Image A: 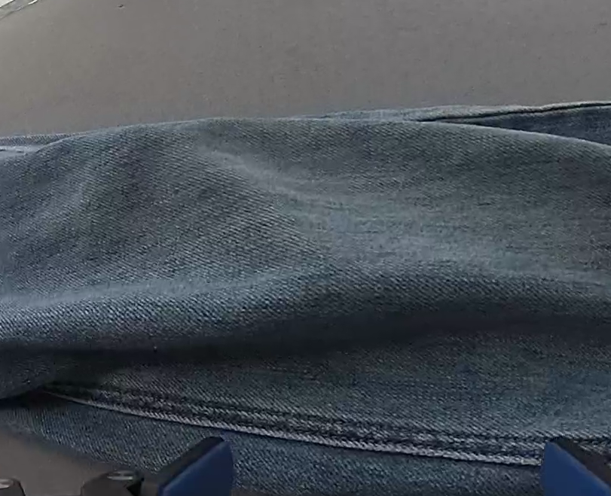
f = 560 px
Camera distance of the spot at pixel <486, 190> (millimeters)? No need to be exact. 191 mm
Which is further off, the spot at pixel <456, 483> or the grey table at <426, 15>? the grey table at <426, 15>
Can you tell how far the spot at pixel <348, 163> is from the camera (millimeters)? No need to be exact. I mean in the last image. 208 mm
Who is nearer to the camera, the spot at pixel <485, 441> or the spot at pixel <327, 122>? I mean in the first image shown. the spot at pixel <485, 441>
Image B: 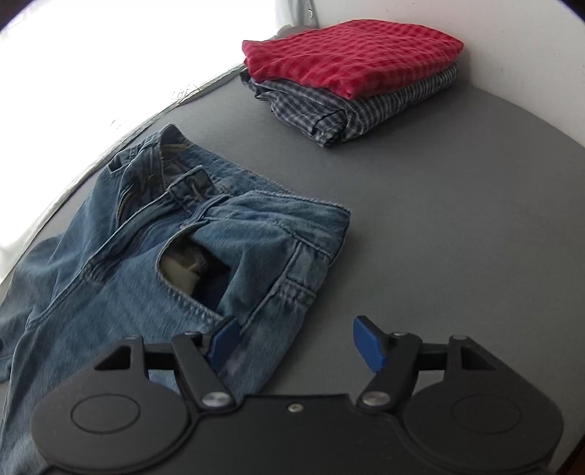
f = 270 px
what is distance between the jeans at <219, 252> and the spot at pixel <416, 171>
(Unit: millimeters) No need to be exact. 189 mm
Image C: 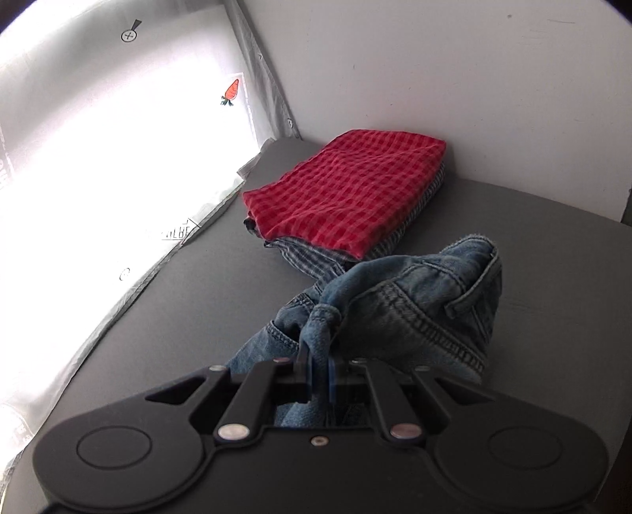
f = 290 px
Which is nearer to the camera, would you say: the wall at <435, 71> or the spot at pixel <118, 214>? the wall at <435, 71>
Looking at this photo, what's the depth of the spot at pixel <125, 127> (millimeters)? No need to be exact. 372 mm
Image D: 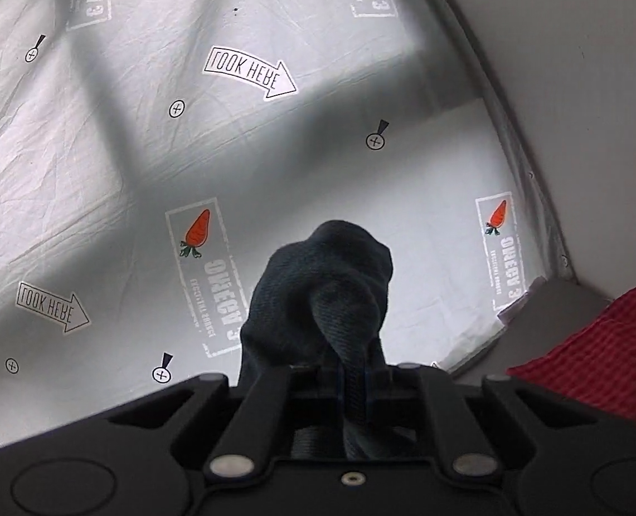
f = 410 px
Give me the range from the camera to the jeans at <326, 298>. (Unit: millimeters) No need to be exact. 120 mm
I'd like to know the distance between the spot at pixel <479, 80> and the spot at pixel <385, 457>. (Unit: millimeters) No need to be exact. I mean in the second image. 465 mm
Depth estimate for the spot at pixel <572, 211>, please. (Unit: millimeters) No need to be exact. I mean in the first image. 180 mm
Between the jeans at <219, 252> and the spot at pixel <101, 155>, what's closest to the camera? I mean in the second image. the jeans at <219, 252>
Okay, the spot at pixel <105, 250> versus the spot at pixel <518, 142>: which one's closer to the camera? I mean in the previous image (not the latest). the spot at pixel <518, 142>
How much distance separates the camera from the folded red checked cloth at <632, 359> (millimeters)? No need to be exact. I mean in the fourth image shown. 361 mm
